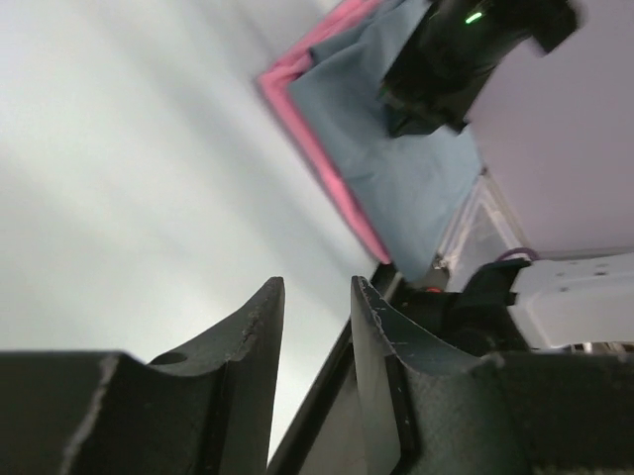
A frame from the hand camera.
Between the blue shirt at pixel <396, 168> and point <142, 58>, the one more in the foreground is point <142, 58>.
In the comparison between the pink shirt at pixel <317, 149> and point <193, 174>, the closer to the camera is point <193, 174>.
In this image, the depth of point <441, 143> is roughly 462mm.
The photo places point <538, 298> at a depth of 309mm.
